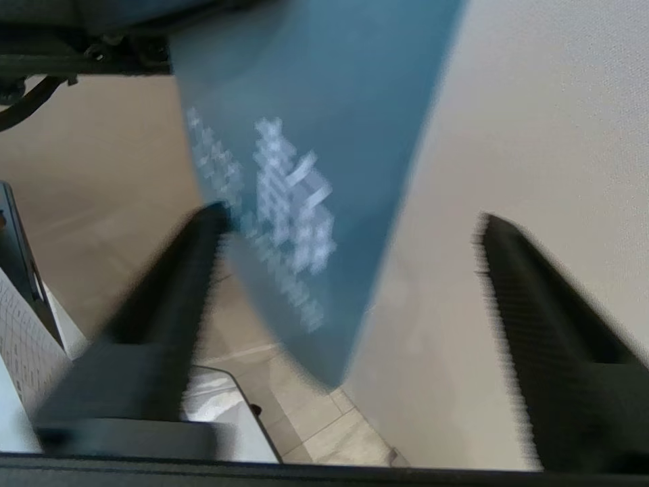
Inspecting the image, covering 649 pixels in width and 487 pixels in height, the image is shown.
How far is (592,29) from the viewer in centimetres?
25.9

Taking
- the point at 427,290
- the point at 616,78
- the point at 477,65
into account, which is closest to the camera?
the point at 616,78

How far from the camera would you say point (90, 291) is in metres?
0.86

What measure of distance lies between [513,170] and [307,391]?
2.259ft

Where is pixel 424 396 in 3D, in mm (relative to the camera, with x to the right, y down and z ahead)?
(149, 227, 648)

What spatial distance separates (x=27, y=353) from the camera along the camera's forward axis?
1.146 feet

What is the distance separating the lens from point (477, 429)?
57.9 centimetres

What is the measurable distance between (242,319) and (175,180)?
353 millimetres

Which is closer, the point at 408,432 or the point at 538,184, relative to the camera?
the point at 538,184

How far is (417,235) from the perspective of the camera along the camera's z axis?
1.596 feet

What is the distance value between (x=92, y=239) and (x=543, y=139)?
2.557ft

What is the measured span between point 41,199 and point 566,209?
30.15 inches

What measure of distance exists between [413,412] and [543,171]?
1.625ft

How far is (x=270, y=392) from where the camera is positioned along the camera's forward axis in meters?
0.90

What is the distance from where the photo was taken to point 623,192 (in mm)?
285

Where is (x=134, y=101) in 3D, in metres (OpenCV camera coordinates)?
(-0.320, -0.239, 0.726)

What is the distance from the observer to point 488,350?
0.48 meters

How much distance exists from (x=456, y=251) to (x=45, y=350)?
1.303 feet

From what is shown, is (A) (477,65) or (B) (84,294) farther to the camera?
(B) (84,294)

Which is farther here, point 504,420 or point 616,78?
point 504,420

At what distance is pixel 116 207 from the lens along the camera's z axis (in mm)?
811

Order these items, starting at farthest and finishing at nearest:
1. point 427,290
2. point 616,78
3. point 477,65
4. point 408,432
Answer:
1. point 408,432
2. point 427,290
3. point 477,65
4. point 616,78

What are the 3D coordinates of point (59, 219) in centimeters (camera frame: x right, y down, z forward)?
(-46.7, -4.2, 75.3)
